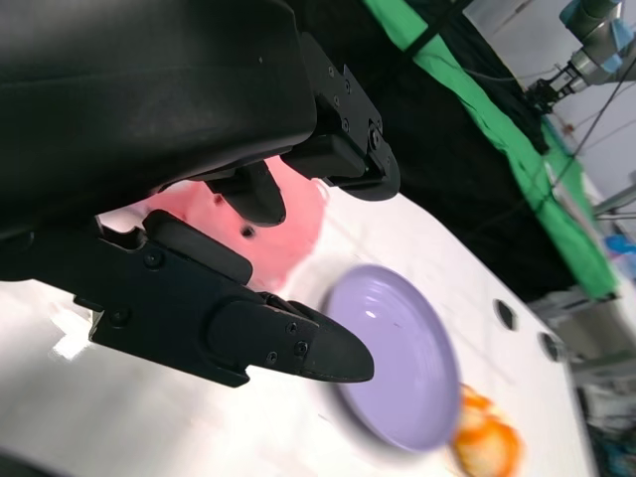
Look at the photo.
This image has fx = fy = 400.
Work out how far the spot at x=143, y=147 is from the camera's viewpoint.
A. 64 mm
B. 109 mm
A. 64 mm
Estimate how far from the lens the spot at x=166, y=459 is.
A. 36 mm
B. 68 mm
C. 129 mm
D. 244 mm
D. 244 mm
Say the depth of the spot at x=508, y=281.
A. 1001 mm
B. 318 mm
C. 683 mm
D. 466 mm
A. 1001 mm
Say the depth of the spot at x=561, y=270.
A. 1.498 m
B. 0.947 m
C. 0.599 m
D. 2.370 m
B. 0.947 m
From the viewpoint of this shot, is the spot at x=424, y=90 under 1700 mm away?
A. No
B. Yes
B. Yes
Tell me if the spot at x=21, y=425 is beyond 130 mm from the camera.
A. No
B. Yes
B. Yes
